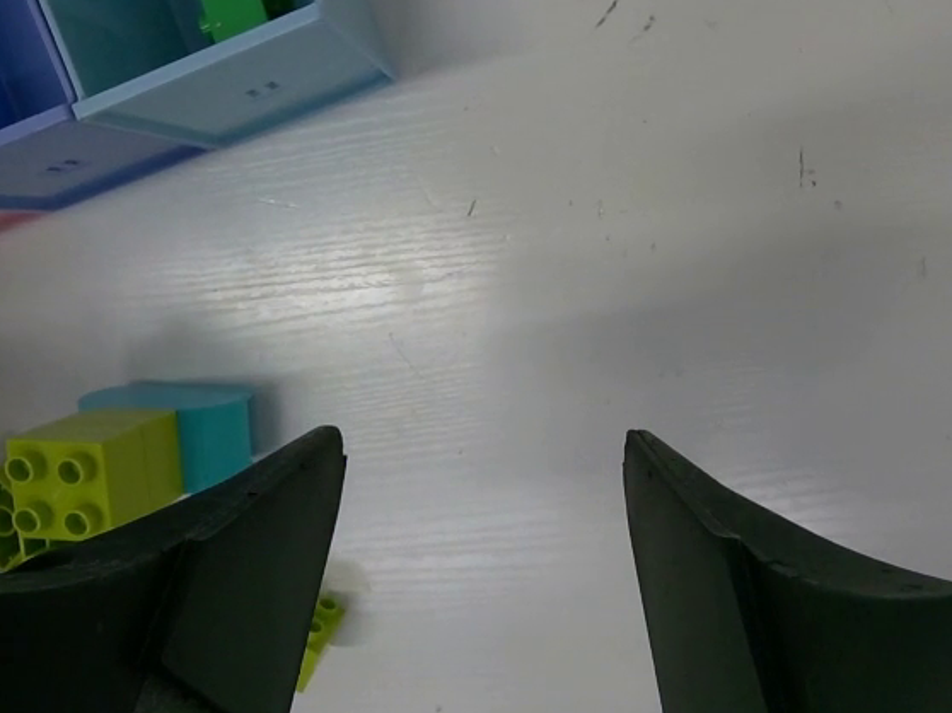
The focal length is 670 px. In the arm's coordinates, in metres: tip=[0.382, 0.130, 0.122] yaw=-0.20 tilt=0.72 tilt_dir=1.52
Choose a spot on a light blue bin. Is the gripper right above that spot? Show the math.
Light blue bin: at (121, 12)
Where the gripper would land: (530, 365)
Gap right in the image ~ -0.125 m
Gap up in the image ~ 0.117 m
Image right, in the arm's axes = (cos(yaw), sin(yaw)) = (cos(-0.20), sin(-0.20)) = (0.980, -0.199)
Image up, in the arm's axes = (-sin(yaw), cos(yaw)) = (0.199, 0.980)
Move = gap right * image right + gap up * image up = -0.125 * (0.980, -0.199) + 0.117 * (0.199, 0.980) = (-0.099, 0.140) m
New position = tip + move = (0.382, 0.130) + (-0.099, 0.140) = (0.283, 0.270) m
Length of the move = sqrt((-0.099)**2 + 0.140**2) = 0.171 m
Lined up (within 0.02 m)? 0.171 >= 0.02, so no
